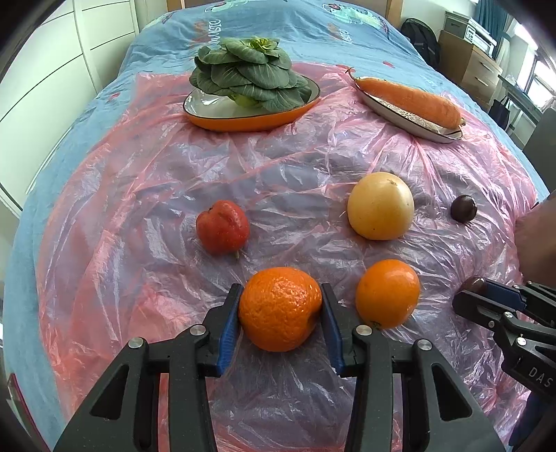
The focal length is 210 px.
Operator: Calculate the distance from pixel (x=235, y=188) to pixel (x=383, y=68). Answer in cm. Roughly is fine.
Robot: 55 centimetres
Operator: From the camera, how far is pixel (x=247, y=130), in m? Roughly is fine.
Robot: 0.19 metres from the camera.
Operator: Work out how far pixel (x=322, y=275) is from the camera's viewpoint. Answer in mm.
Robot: Somewhere near 126 millimetres.
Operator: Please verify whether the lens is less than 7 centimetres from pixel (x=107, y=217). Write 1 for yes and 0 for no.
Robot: 0
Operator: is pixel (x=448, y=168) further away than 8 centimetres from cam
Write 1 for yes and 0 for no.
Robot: 1
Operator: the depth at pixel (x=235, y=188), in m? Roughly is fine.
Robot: The camera is 0.15 metres from pixel (x=235, y=188).
